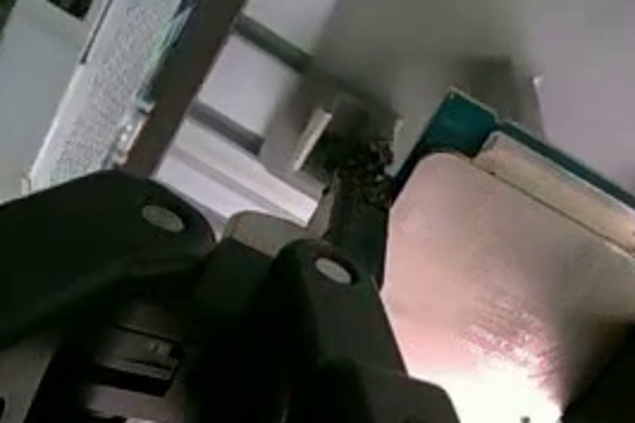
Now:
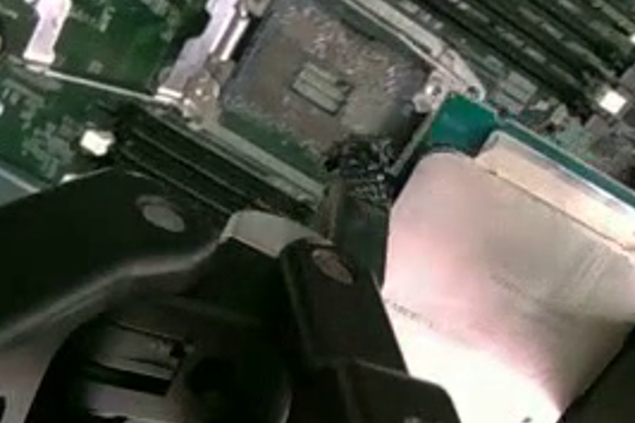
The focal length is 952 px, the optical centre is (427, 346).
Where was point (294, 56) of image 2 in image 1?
out of view
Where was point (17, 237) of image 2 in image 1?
on the gripper
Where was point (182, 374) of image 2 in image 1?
on the gripper
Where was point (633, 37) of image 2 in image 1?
out of view
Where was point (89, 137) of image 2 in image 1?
out of view
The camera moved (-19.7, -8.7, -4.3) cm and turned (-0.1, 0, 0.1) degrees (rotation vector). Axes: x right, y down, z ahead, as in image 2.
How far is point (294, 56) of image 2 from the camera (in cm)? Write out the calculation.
Match in image 1: out of view, so can't triangulate
Depth ≈ 33.7 cm
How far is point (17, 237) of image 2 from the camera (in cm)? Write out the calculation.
Match in image 1: it moves with the camera, so can't triangulate
Depth ≈ 9.1 cm
